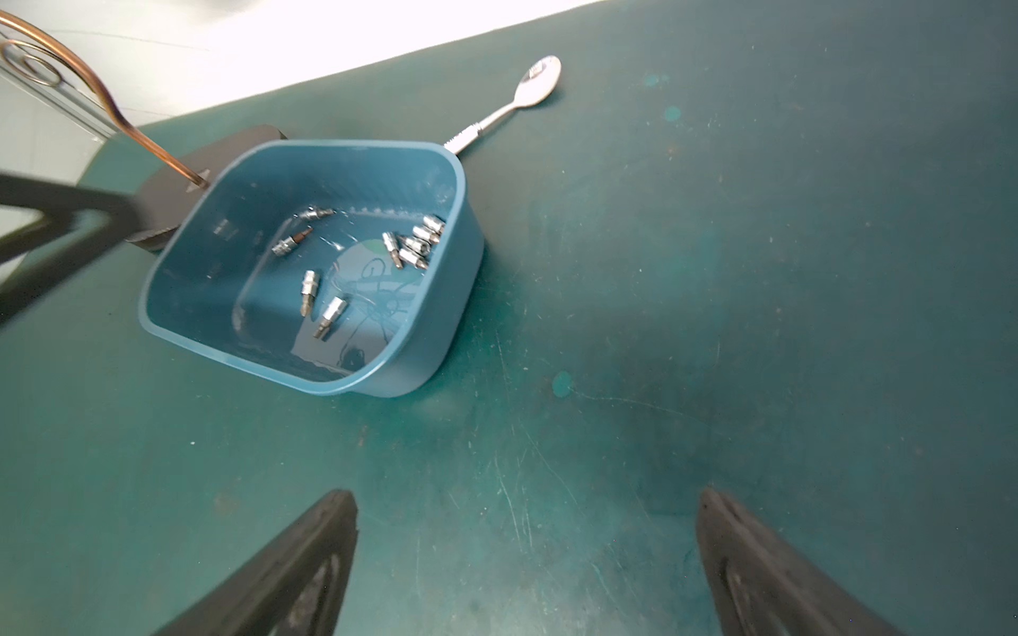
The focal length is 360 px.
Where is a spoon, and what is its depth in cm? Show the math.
Location: (538, 82)
Endpoints: (465, 147), (560, 62)
Size in pixels = sqrt((560 - 465)^2 + (147 - 62)^2) = 127 px
Actual size: about 11.4 cm
Distance from the camera = focal length * actual size / size in pixels = 360 * 11.4 / 127 = 32.3 cm
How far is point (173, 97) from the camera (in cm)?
49.8
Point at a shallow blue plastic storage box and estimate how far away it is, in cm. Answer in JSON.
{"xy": [220, 297], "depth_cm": 30.1}
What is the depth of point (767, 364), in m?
0.200
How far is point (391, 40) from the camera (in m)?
0.431
